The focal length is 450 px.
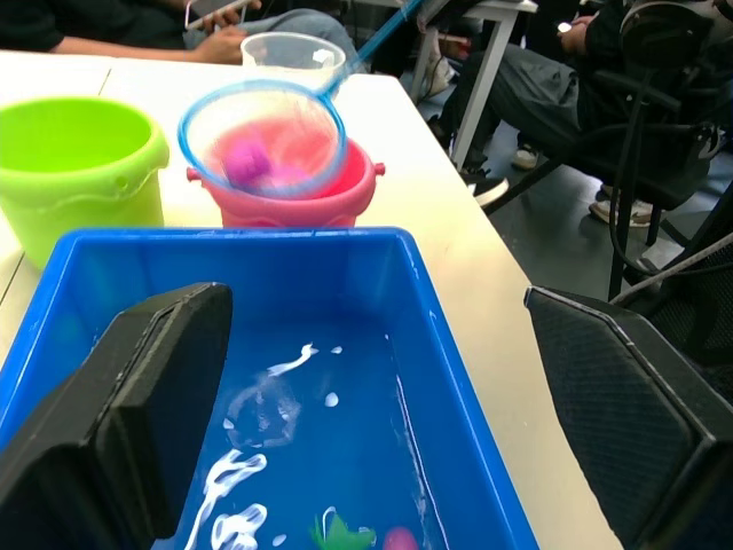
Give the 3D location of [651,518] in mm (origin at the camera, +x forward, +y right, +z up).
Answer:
(63, 41, -34)

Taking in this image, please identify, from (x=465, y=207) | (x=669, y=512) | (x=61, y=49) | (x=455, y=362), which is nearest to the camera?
(x=669, y=512)

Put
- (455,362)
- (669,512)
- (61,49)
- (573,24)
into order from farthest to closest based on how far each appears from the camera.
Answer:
(573,24) > (61,49) > (455,362) > (669,512)

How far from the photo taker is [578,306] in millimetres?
81

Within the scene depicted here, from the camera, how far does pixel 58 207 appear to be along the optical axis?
0.248m

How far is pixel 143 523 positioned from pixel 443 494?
167 millimetres

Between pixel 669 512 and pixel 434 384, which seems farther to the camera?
pixel 434 384

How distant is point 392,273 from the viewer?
0.267m

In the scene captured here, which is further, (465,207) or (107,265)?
(465,207)

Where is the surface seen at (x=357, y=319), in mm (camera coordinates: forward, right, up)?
(290, -4, -28)

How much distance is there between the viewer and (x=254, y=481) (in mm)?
216

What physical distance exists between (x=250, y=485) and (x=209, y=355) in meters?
0.158

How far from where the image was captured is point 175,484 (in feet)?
0.225

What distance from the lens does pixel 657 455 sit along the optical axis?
2.40 inches

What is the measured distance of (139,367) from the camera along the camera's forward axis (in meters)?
0.062

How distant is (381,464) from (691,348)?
46.3 cm

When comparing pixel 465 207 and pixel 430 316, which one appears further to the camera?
pixel 465 207

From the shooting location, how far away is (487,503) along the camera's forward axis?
16.7cm

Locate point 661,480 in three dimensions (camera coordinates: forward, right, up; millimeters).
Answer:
(60, 41, -28)

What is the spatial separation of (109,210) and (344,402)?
17.7 centimetres

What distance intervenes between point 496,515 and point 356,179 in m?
0.202

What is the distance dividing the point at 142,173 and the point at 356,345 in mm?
166

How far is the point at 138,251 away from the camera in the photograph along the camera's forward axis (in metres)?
0.234
